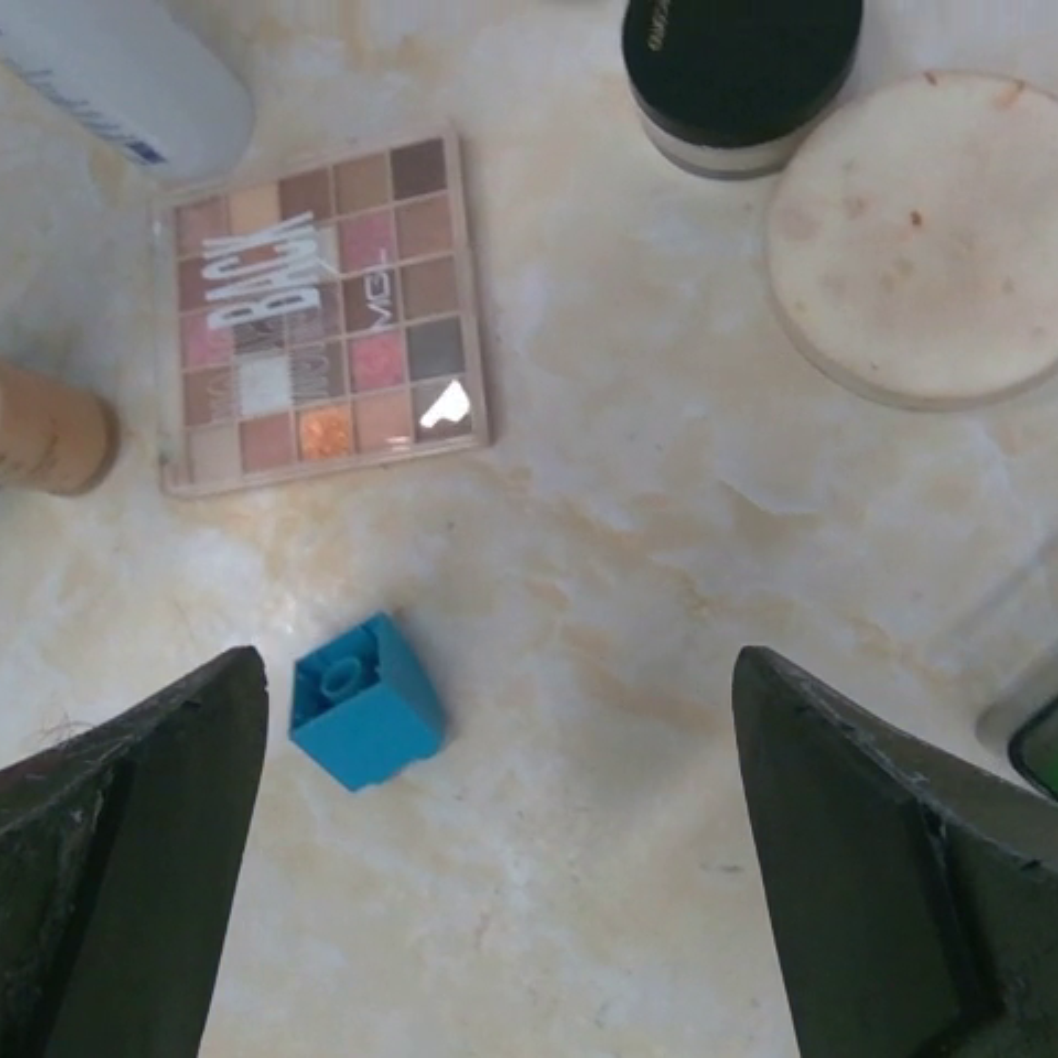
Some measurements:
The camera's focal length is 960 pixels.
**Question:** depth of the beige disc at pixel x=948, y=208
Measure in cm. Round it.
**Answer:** 24 centimeters

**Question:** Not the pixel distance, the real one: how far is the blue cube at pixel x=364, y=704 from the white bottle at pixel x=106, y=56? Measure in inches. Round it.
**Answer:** 7 inches

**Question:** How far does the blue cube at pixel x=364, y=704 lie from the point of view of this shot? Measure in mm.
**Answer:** 249 millimeters

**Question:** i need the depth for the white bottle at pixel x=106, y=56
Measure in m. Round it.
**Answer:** 0.26 meters

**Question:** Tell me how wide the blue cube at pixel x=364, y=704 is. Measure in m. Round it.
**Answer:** 0.04 meters

